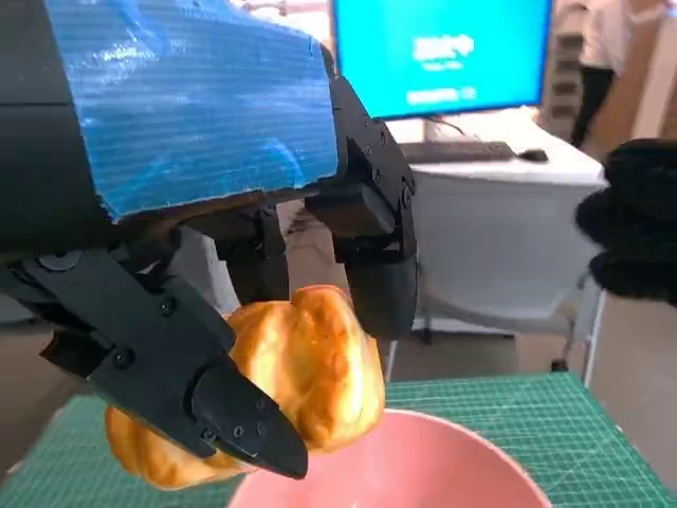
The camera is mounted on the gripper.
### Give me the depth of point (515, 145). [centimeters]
approx. 127.3 cm

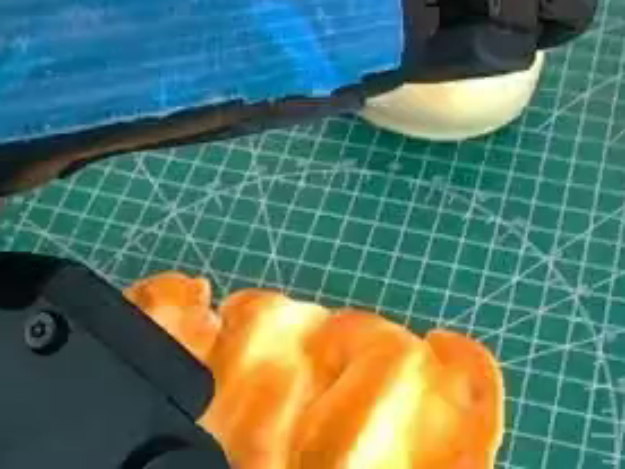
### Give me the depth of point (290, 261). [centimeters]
approx. 29.0 cm

